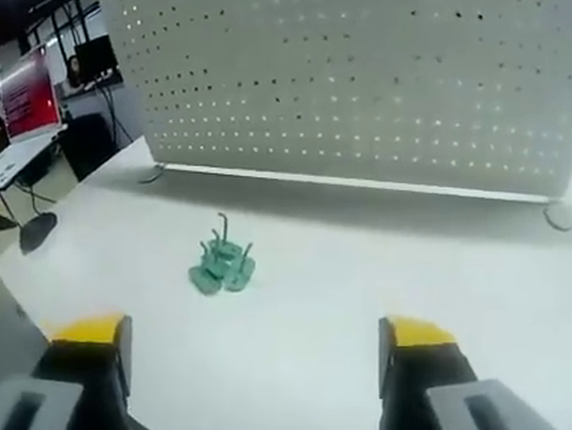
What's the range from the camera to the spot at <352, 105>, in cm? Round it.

34 centimetres

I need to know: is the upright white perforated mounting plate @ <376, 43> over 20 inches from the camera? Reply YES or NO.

NO

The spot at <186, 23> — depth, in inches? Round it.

13 inches

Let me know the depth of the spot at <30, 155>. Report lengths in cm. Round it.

52 centimetres

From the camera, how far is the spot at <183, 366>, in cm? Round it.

24 centimetres

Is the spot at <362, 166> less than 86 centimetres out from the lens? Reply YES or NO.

YES

